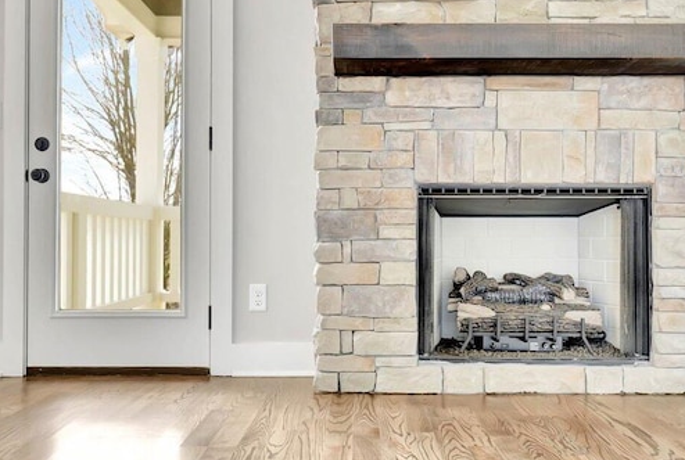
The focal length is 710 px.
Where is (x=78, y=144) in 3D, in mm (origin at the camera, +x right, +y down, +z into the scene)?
(-1136, -366, 3095)

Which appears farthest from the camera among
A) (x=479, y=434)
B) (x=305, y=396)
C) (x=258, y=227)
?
(x=258, y=227)

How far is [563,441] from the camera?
1.94 m

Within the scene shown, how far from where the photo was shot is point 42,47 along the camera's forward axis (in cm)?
311

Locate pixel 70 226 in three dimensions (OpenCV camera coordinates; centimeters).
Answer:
(-117, -1, 309)

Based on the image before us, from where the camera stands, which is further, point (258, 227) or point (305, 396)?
point (258, 227)

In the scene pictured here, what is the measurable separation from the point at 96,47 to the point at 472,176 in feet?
5.61

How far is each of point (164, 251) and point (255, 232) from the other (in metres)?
0.40

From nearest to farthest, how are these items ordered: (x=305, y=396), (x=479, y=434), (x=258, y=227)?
(x=479, y=434), (x=305, y=396), (x=258, y=227)

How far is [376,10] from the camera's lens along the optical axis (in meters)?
2.67

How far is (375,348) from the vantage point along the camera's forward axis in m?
2.64

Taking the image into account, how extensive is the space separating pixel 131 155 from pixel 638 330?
7.19ft

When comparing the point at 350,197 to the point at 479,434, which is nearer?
the point at 479,434

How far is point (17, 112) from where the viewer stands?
3083mm

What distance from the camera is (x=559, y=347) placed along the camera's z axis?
280cm

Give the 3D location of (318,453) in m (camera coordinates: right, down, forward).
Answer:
(-0.06, 0.58, 1.83)

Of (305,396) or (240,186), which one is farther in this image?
(240,186)

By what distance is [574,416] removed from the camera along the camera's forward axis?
88.7 inches

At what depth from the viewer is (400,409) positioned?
2371 millimetres

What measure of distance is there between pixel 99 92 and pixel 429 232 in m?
1.55

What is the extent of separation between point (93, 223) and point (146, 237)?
0.24 metres

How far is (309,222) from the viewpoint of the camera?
3.04 meters

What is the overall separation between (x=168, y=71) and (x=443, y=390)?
176 cm
